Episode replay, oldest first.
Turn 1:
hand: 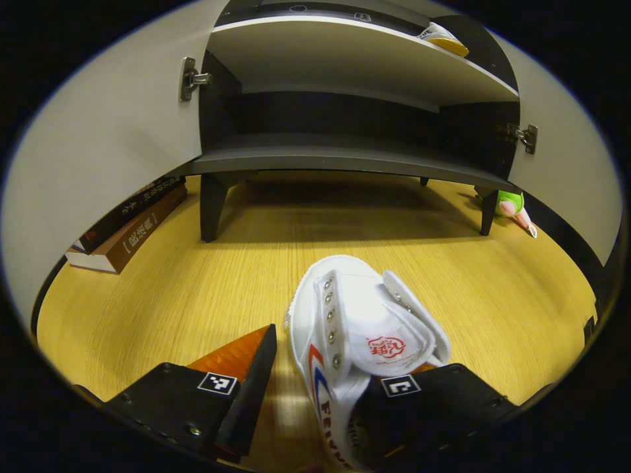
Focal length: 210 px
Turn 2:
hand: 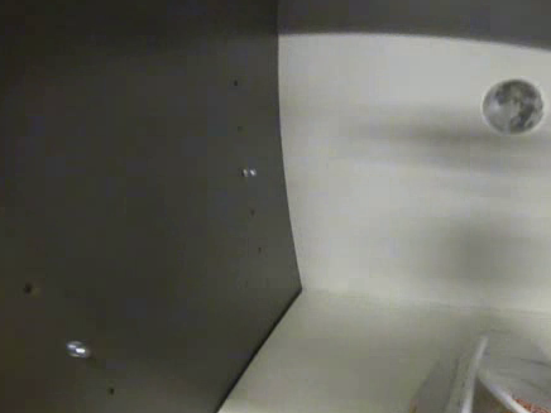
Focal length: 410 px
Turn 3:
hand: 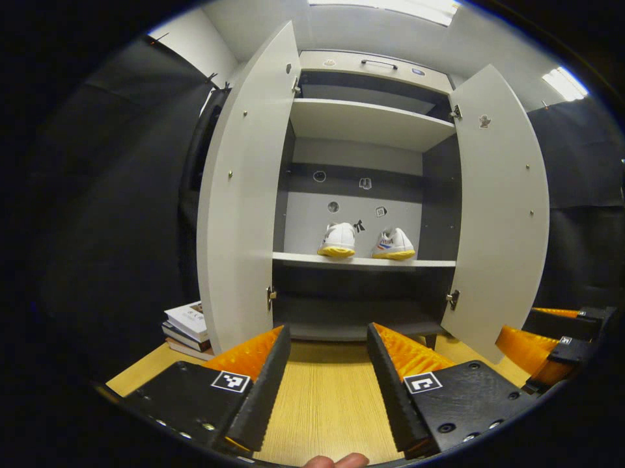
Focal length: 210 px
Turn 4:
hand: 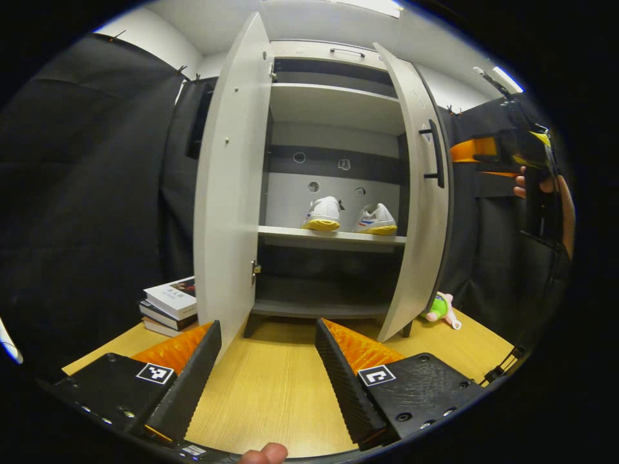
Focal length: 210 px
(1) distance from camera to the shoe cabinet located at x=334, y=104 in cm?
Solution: Roughly 49.7 cm
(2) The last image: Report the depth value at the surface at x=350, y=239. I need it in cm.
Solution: Roughly 44.4 cm
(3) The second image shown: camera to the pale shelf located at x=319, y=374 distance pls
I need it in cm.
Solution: Roughly 23.4 cm
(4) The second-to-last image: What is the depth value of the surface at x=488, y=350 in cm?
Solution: Roughly 22.8 cm
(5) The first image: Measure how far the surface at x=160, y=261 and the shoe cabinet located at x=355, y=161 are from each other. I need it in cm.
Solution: Roughly 26.7 cm
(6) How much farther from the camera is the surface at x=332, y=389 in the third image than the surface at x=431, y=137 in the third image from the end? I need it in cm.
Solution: 7.6 cm
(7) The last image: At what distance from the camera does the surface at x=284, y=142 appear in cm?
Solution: Roughly 65.3 cm
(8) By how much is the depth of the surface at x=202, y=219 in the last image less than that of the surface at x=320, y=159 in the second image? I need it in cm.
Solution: 12.7 cm
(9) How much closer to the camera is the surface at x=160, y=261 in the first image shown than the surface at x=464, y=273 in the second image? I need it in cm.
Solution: 9.1 cm
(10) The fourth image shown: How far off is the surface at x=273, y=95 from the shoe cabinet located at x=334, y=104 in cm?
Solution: Roughly 17.9 cm
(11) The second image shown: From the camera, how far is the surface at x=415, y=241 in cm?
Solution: Roughly 31.6 cm
